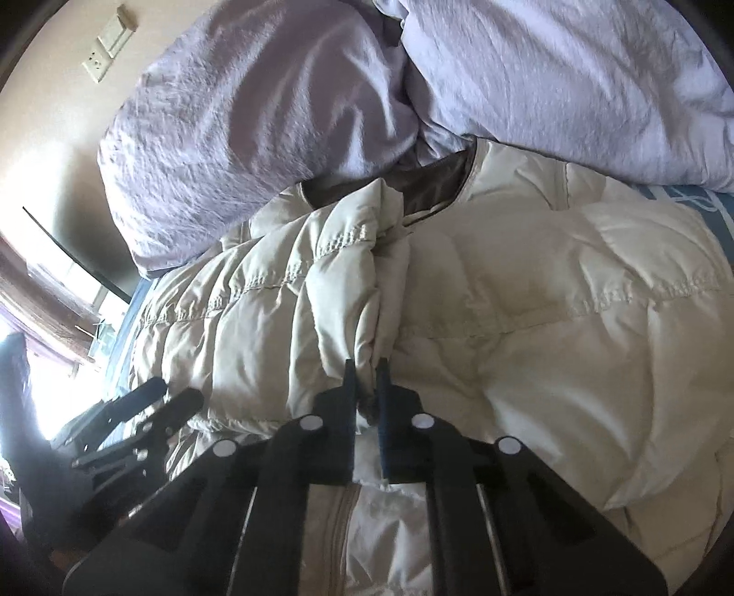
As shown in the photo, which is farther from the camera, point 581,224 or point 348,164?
point 348,164

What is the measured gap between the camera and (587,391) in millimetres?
107

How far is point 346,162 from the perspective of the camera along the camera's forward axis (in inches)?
11.35

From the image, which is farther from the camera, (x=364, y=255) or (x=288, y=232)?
(x=288, y=232)

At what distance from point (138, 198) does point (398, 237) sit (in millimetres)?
433

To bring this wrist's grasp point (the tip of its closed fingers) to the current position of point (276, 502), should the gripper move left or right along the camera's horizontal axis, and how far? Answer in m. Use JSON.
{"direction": "left", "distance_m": 0.021}

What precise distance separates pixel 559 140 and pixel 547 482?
0.274 meters

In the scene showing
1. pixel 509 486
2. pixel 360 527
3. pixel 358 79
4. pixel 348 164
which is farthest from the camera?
pixel 348 164

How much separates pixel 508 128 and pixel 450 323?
0.197 metres

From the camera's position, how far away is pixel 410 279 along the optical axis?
19.4 cm

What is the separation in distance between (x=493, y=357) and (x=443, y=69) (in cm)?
24.2

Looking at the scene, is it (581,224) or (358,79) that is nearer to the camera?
(581,224)

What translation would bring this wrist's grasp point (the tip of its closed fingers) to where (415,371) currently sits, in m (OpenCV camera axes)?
(0.027, 0.004, 0.029)

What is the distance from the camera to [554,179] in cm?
18.9

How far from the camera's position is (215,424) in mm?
158

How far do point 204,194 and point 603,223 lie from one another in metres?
0.425

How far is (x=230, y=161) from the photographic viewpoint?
0.269 meters

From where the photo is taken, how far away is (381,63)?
203 millimetres

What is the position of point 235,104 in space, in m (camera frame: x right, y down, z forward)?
(-0.140, -0.211, 0.224)

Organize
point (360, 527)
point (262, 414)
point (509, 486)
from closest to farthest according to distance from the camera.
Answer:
point (509, 486)
point (360, 527)
point (262, 414)

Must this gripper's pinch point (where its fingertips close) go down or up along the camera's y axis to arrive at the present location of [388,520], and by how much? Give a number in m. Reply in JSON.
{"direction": "down", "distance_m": 0.073}

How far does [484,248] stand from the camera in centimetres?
18.0

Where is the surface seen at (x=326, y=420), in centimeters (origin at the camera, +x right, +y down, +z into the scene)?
(-1.3, 3.8, 8.4)

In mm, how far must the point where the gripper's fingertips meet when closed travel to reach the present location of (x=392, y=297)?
44

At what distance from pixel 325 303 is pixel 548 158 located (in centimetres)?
24.3

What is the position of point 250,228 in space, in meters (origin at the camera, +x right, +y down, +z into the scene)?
(-0.140, -0.089, 0.315)

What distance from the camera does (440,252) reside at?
0.195 m
